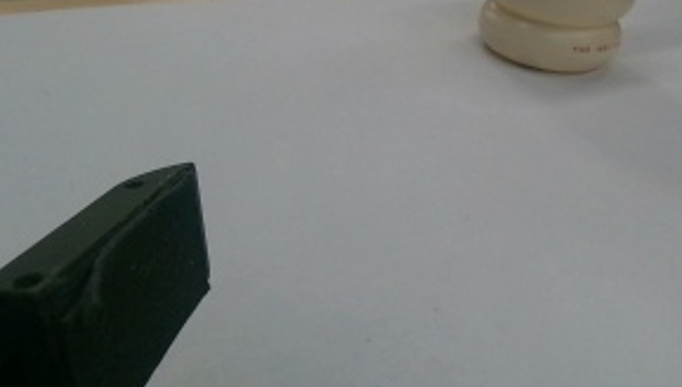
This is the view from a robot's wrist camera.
With the spot at pixel [119, 256] set to zero depth, the spot at pixel [248, 182] sits at 6 inches.
The spot at pixel [142, 116] has a depth from the camera of 11 inches.
The distance from the camera to the spot at pixel [147, 204] is 3 inches.
The spot at pixel [661, 182] is at a depth of 9 inches.
The distance from the camera to the spot at pixel [440, 74] is 13 inches.
From the viewpoint of this photo, the spot at pixel [588, 100] is 12 inches away.
